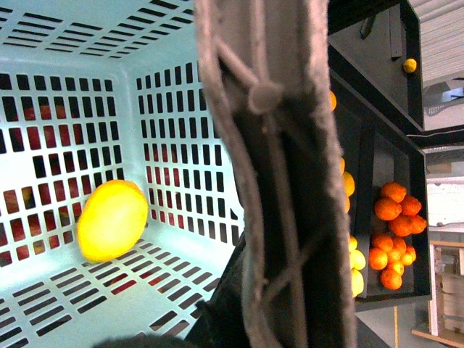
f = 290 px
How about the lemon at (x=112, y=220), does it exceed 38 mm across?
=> Yes
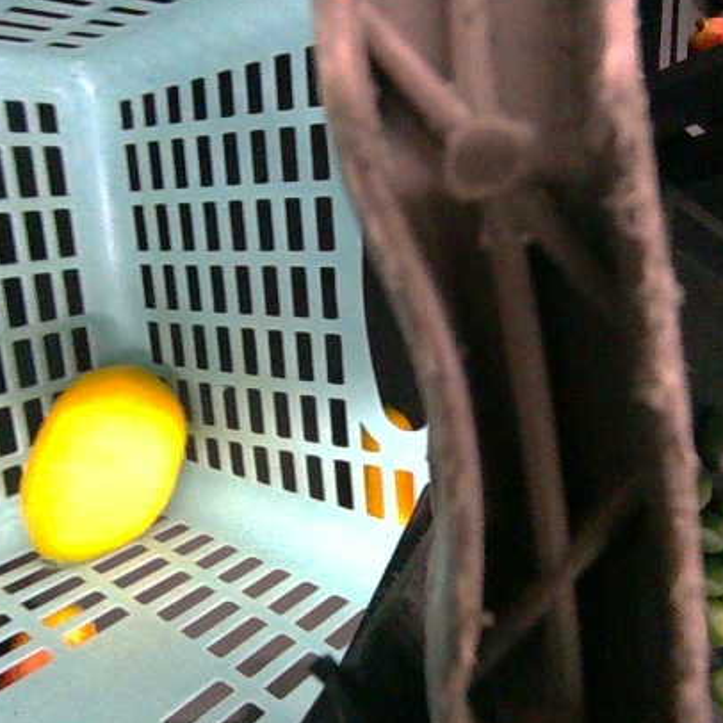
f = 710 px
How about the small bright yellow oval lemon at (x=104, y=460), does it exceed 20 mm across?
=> Yes
